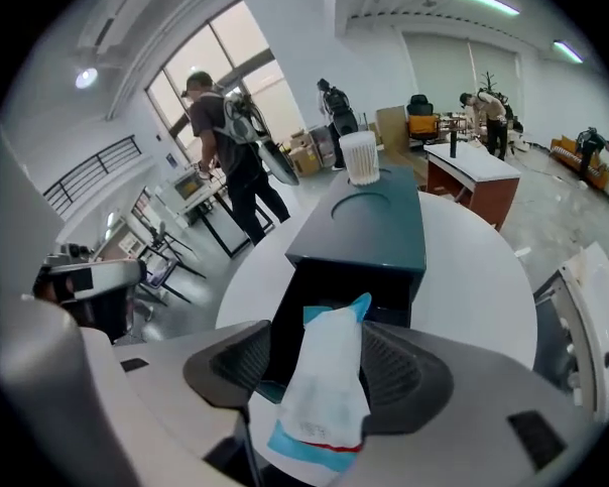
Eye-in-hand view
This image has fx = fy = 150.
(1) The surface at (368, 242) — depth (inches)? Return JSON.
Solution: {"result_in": 6.0}
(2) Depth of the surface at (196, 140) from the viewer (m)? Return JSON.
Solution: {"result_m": 3.363}
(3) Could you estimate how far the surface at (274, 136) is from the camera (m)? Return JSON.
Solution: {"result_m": 3.241}
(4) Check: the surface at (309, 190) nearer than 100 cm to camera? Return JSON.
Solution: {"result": false}
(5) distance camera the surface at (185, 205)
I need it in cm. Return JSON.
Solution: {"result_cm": 118.9}
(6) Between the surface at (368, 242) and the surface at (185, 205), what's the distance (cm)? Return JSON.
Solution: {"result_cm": 159.3}
